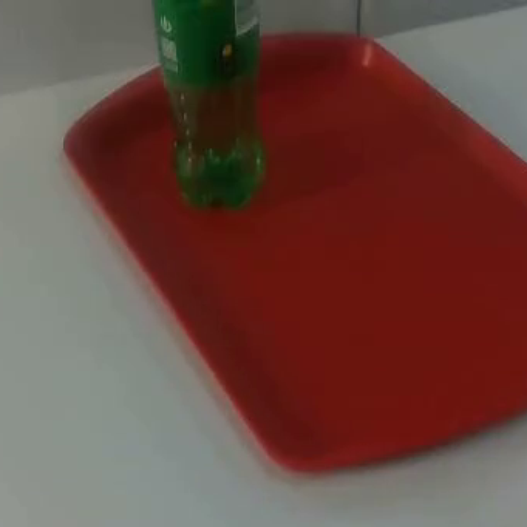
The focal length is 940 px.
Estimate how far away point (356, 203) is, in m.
0.63
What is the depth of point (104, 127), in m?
0.68
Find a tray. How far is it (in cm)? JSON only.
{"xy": [428, 308], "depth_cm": 55.9}
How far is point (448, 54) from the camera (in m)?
0.74
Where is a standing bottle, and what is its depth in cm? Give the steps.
Location: (214, 110)
Edges: (168, 106), (256, 102)
Size in pixels = √((256 − 168)² + (106 − 102)²) = 88 px
Actual size ≈ 5.4 cm
Distance from the camera = focal length × actual size / size in pixels = 940 × 5.4 / 88 = 57.7 cm
